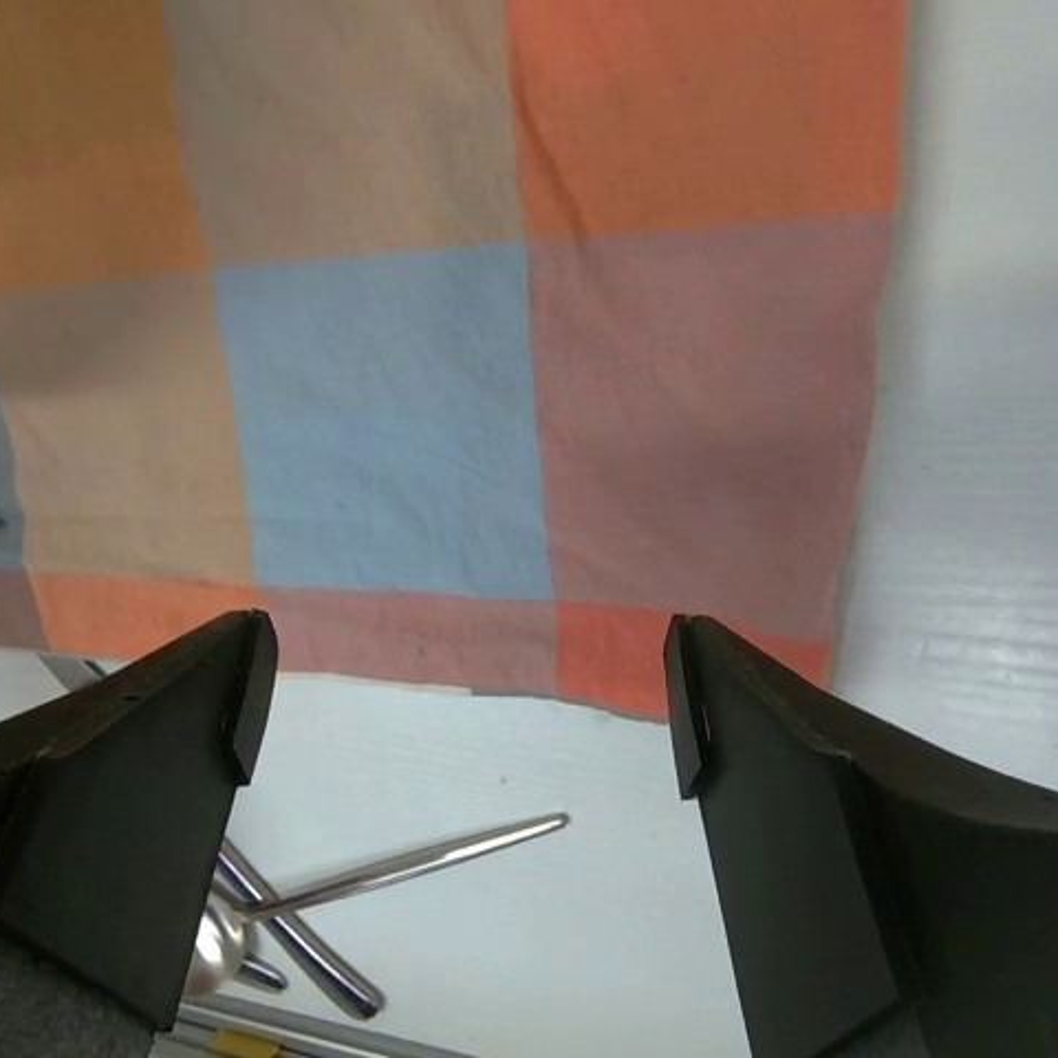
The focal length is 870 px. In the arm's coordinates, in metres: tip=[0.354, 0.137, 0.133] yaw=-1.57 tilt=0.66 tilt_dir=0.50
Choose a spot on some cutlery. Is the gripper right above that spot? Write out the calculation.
Cutlery: pixel (373, 871)
Going straight down, the gripper lands at: (611, 485)
Error right in the image ≈ -0.090 m
Error up in the image ≈ -0.167 m
Image right, in the arm's axes = (cos(yaw), sin(yaw)) = (cos(-1.57), sin(-1.57)) = (0.001, -1.000)
Image up, in the arm's axes = (-sin(yaw), cos(yaw)) = (1.000, 0.001)
Move = error right × image right + error up × image up = -0.090 × (0.001, -1.000) + (-0.167) × (1.000, 0.001) = (-0.167, 0.090) m
Target = tip + move = (0.354, 0.137) + (-0.167, 0.090) = (0.187, 0.227) m
Distance to move = √((-0.167)² + 0.090²) = 0.190 m
Lined up (within 0.02 m)? 0.190 ≥ 0.02, so no
